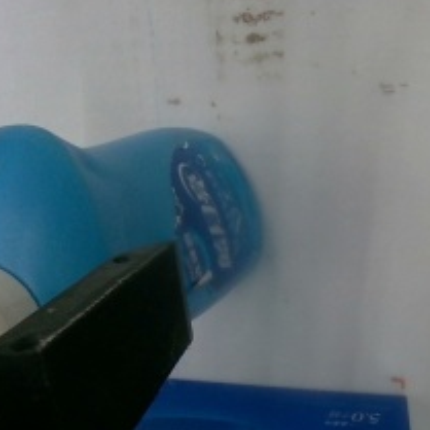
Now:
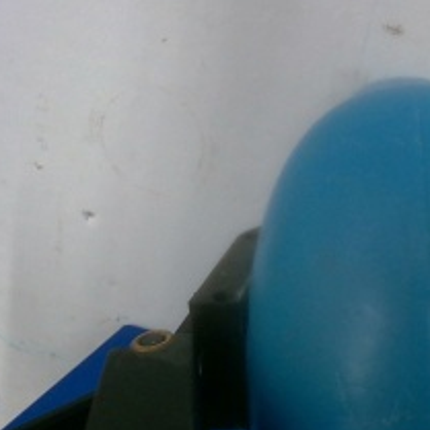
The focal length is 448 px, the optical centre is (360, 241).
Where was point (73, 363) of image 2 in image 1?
hidden
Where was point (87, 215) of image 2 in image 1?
hidden
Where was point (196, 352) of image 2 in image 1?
on the gripper
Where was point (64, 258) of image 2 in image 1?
out of view
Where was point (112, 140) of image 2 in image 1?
hidden
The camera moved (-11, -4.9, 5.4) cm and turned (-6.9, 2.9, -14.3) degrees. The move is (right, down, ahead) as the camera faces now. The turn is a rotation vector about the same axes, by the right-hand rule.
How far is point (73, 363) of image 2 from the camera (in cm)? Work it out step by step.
In image 1: hidden, so can't triangulate
Depth ≈ 25.7 cm
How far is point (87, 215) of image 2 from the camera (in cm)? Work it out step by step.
In image 1: hidden, so can't triangulate
Depth ≈ 22.8 cm
